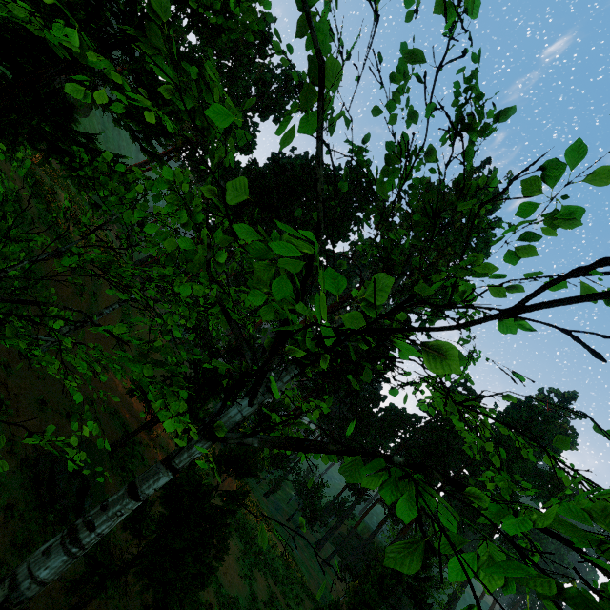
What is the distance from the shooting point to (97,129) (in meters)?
64.7

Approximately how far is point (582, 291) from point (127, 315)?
89.4 feet

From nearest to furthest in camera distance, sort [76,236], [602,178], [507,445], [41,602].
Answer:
[602,178] < [41,602] < [76,236] < [507,445]

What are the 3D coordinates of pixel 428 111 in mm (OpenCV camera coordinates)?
(1590, -2487, 3930)

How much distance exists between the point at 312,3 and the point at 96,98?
98.1 inches

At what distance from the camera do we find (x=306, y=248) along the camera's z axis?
284 centimetres

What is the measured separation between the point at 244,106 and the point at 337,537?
249 feet

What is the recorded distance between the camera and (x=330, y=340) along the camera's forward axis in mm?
3506

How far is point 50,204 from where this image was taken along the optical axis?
1894 cm

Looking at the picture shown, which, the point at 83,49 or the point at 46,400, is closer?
the point at 83,49

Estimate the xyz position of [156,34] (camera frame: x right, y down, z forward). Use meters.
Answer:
(-2.07, -3.78, 4.26)

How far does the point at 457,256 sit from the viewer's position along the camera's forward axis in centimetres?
3850

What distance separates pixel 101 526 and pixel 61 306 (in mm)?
2996

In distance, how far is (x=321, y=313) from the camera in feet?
9.80

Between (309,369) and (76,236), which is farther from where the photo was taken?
(76,236)

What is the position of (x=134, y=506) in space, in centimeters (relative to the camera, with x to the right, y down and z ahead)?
(-241, 285, 432)

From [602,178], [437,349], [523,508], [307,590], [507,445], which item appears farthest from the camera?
[507,445]

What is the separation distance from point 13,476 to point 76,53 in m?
11.4

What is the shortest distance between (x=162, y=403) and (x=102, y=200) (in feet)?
11.3

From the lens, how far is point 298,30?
11.4ft

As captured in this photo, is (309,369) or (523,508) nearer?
(523,508)

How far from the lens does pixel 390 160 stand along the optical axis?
4660 millimetres

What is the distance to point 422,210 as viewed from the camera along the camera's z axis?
38.3 meters
